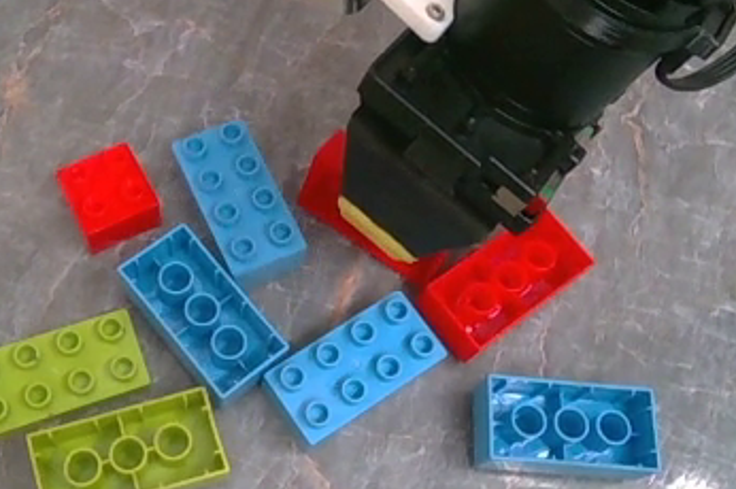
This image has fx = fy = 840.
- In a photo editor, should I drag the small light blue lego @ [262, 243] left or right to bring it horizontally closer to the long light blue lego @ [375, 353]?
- Right.
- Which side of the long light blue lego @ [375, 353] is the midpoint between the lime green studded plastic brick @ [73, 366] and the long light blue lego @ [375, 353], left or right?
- Left.
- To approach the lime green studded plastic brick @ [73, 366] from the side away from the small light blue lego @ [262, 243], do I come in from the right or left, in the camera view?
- Left.
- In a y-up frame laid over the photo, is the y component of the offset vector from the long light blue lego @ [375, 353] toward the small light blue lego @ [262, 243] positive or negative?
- Positive.
